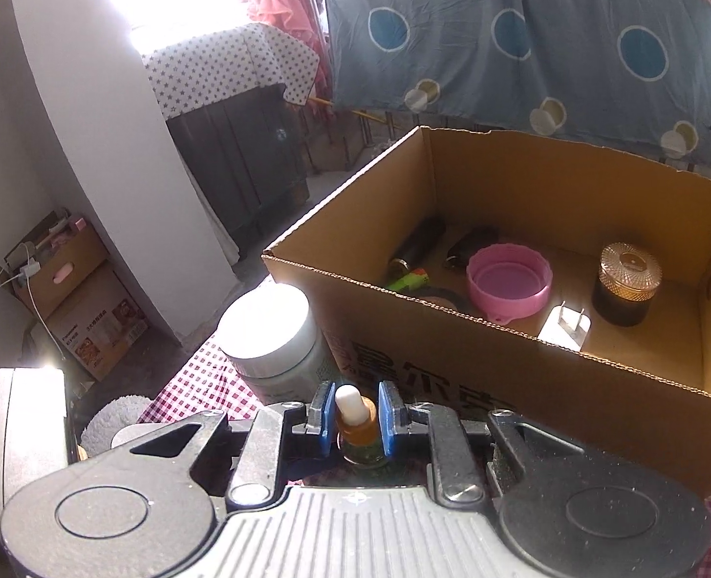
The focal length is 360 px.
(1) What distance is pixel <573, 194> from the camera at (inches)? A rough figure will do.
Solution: Approximately 10in.
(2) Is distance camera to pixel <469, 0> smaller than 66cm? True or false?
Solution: false
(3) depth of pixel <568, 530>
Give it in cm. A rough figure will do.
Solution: About 4cm.
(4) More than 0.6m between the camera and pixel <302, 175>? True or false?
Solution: true
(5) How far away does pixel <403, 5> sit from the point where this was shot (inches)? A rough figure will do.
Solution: Pixel <403, 5> sits about 45in away.
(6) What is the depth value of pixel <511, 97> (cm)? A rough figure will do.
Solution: Its depth is about 119cm.
